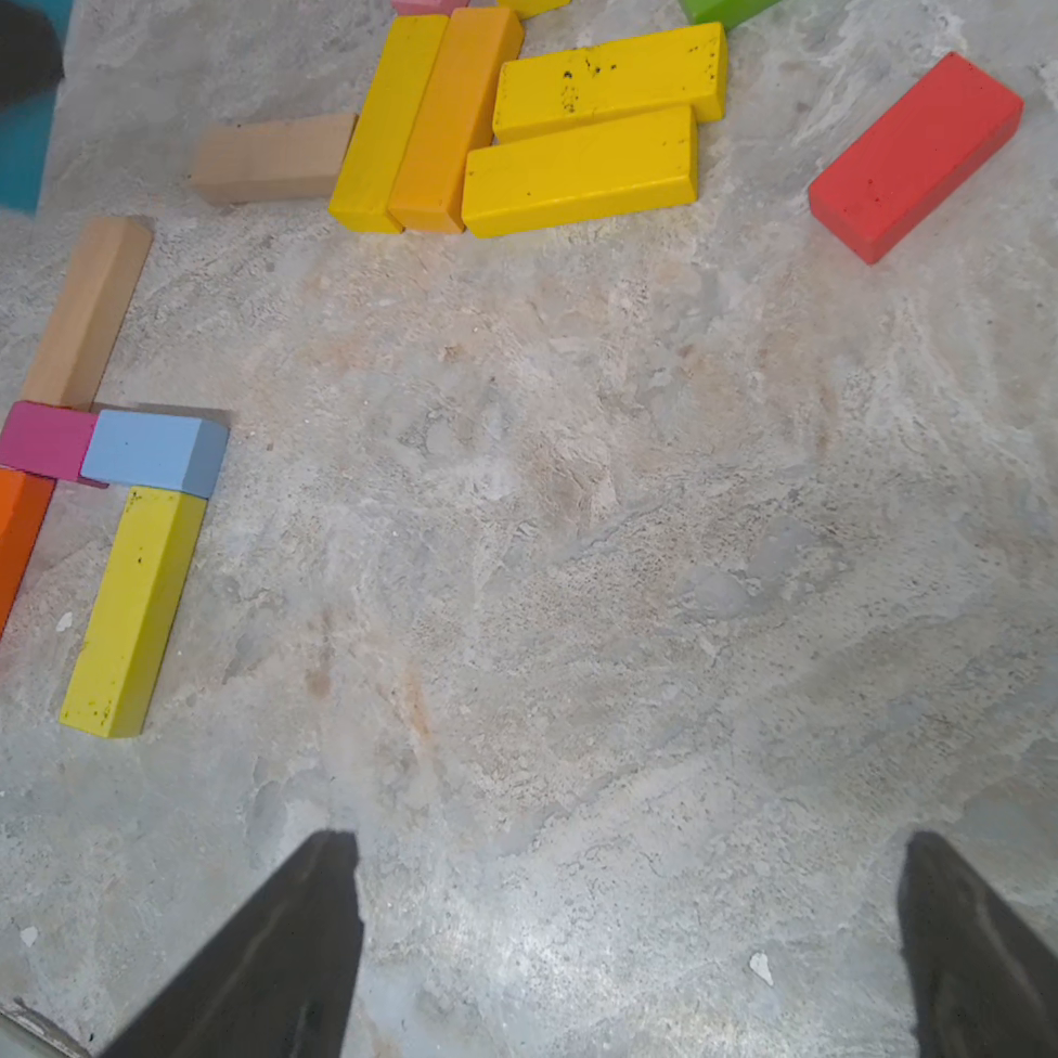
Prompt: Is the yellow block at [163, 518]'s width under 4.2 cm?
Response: Yes.

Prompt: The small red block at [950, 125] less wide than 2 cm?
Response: No.

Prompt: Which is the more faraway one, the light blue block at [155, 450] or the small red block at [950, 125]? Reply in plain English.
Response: The light blue block is farther.

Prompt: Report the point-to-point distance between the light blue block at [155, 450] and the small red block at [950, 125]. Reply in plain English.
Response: Just about 31.9 cm.

